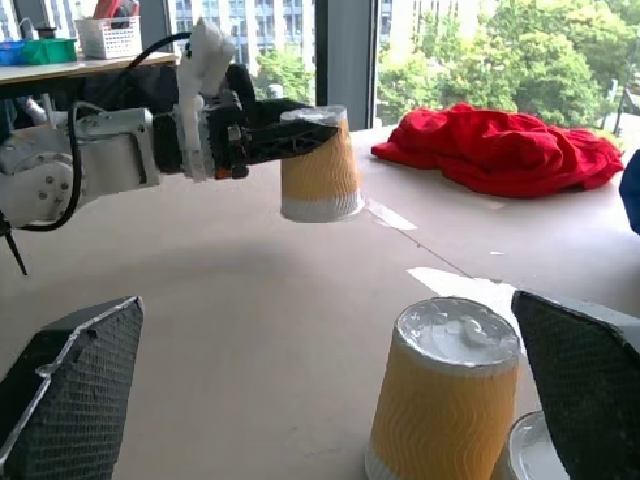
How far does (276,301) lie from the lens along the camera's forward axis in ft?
1.267

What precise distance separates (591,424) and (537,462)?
10.6 cm

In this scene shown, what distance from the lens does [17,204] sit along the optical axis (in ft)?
1.126

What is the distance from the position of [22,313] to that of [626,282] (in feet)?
1.524

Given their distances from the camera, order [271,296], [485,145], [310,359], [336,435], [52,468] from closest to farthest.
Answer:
[52,468]
[336,435]
[310,359]
[271,296]
[485,145]

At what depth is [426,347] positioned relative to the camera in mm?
212

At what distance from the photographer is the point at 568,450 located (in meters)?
0.084

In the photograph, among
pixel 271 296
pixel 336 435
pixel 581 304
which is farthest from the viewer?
pixel 271 296

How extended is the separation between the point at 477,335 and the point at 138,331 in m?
0.159

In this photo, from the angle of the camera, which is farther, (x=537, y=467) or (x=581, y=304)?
(x=537, y=467)

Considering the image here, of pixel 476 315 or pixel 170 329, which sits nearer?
pixel 476 315

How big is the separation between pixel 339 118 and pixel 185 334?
20.7 cm

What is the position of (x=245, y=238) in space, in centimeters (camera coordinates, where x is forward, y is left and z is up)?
(47.9, 7.0, 0.2)

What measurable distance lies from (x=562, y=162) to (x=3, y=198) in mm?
531

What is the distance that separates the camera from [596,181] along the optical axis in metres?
0.591

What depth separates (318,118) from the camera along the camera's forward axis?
1.321 ft

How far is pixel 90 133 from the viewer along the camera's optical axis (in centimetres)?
36.3

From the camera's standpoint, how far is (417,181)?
2.014 feet

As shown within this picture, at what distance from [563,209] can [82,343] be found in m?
0.552

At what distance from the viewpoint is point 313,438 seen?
0.890 ft

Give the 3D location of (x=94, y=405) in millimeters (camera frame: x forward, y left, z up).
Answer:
(74, 34, -25)

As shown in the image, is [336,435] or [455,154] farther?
[455,154]

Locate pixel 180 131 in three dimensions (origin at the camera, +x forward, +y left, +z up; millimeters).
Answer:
(378, 104, 81)
